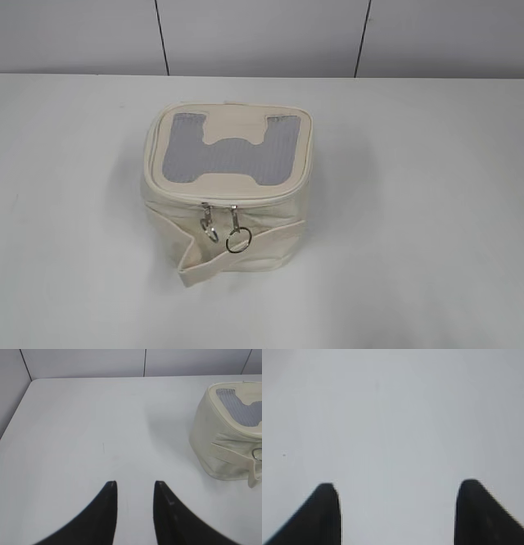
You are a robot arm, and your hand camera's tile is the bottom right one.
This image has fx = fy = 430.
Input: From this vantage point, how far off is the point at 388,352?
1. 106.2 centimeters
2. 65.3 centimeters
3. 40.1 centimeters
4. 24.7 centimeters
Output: 3
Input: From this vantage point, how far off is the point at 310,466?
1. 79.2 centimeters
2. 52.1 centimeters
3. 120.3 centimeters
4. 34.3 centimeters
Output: 4
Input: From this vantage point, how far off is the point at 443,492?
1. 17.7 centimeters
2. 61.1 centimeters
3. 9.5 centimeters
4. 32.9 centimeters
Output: 4
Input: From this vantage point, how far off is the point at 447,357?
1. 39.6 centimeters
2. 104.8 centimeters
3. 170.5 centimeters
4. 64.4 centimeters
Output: 1
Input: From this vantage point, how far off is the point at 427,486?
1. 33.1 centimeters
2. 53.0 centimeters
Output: 1
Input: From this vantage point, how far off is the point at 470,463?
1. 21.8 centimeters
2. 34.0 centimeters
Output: 2
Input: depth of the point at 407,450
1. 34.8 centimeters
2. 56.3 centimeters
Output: 1
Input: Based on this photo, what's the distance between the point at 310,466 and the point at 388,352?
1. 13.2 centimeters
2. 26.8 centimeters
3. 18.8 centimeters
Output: 1
